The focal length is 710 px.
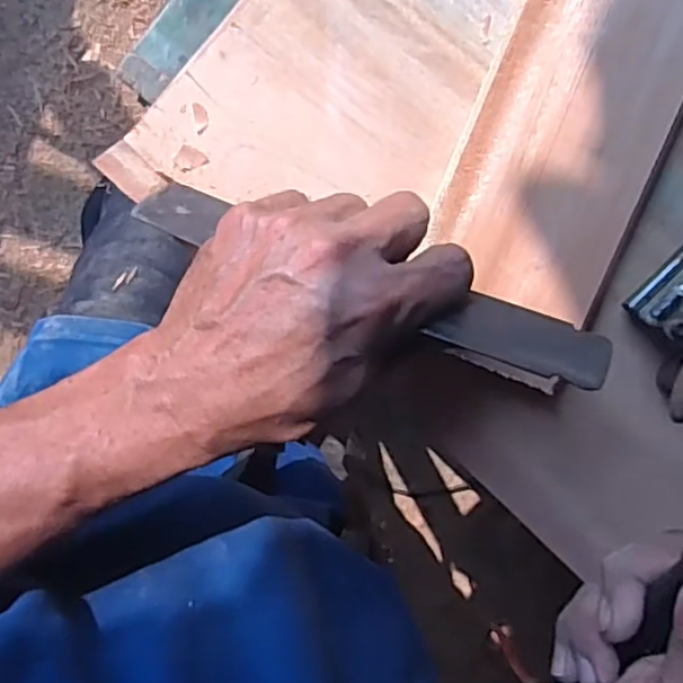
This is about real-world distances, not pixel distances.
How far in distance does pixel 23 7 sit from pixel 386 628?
1157 mm

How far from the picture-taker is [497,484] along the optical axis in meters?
0.367

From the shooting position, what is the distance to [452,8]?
0.318m

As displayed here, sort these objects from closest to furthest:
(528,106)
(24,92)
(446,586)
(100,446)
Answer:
(100,446)
(528,106)
(24,92)
(446,586)

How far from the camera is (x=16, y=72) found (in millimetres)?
1130

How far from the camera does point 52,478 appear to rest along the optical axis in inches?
9.96

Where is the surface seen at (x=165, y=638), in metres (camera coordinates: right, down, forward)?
(-0.069, 0.113, 0.283)

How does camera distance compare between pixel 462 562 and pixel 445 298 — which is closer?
pixel 445 298

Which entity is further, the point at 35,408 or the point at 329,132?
the point at 329,132

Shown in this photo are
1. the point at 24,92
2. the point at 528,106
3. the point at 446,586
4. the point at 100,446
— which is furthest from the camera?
the point at 446,586

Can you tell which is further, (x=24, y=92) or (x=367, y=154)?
(x=24, y=92)

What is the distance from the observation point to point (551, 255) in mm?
332

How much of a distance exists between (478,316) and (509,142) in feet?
0.315

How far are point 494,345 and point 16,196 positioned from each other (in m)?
1.147

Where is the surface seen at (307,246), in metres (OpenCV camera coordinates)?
(-0.012, -0.035, 0.248)

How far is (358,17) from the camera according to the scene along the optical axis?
1.036 feet

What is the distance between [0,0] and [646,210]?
3.776 feet

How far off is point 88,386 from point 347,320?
10.4 cm

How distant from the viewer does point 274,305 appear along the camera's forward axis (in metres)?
0.249

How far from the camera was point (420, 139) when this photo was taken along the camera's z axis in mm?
330

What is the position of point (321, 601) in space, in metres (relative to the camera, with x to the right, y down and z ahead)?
(-0.009, 0.111, 0.322)

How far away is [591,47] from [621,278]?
0.111 meters

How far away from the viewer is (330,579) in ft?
1.121
